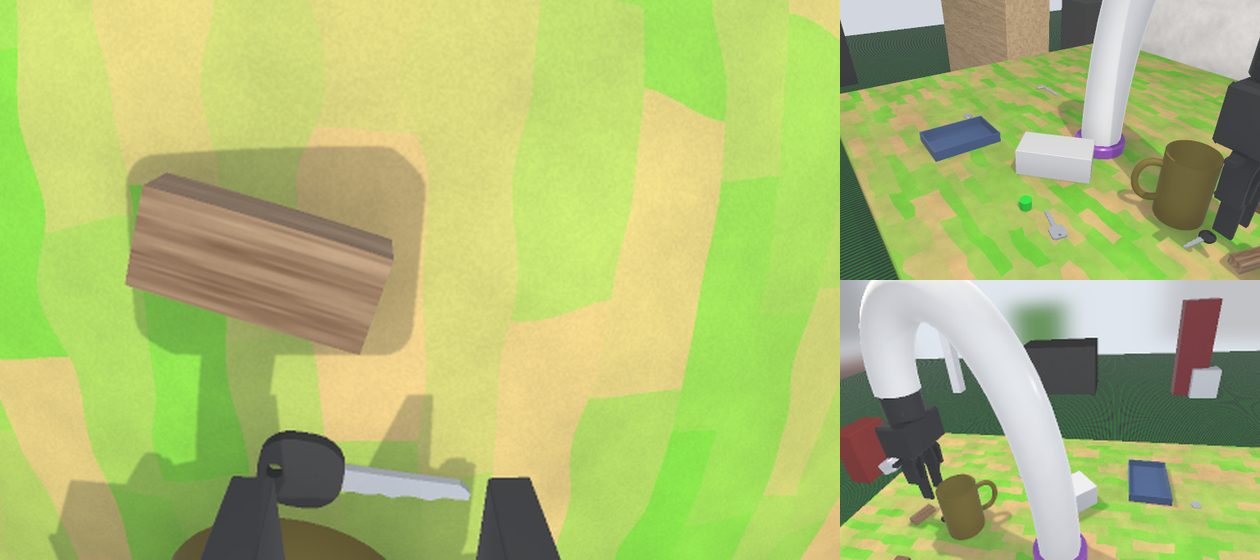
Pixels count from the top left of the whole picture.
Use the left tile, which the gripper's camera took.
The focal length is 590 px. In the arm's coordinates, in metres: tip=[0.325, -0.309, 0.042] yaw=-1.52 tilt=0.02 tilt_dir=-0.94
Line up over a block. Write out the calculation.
Block: at (257, 262)
Going straight down, the gripper lands at: (377, 367)
Gap right in the image ≈ -0.021 m
Gap up in the image ≈ 0.028 m
Image right, in the arm's axes = (cos(yaw), sin(yaw)) = (cos(-1.52), sin(-1.52)) = (0.051, -0.999)
Image up, in the arm's axes = (-sin(yaw), cos(yaw)) = (0.999, 0.051)
Move = gap right × image right + gap up × image up = -0.021 × (0.051, -0.999) + 0.028 × (0.999, 0.051) = (0.027, 0.022) m
New position = tip + move = (0.325, -0.309) + (0.027, 0.022) = (0.352, -0.287) m
Length of the move = √(0.027² + 0.022²) = 0.035 m
Already lined up (within 0.02 m)? 0.035 ≥ 0.02, so no
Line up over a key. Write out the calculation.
Key: at (329, 475)
Going straight down, the gripper lands at: (377, 367)
Gap right in the image ≈ -0.011 m
Gap up in the image ≈ -0.025 m
Image right, in the arm's axes = (cos(yaw), sin(yaw)) = (cos(-1.52), sin(-1.52)) = (0.051, -0.999)
Image up, in the arm's axes = (-sin(yaw), cos(yaw)) = (0.999, 0.051)
Move = gap right × image right + gap up × image up = -0.011 × (0.051, -0.999) + (-0.025) × (0.999, 0.051) = (-0.026, 0.010) m
New position = tip + move = (0.325, -0.309) + (-0.026, 0.010) = (0.299, -0.299) m
Length of the move = √((-0.026)² + 0.010²) = 0.028 m
Already lined up (within 0.02 m)? 0.028 ≥ 0.02, so no
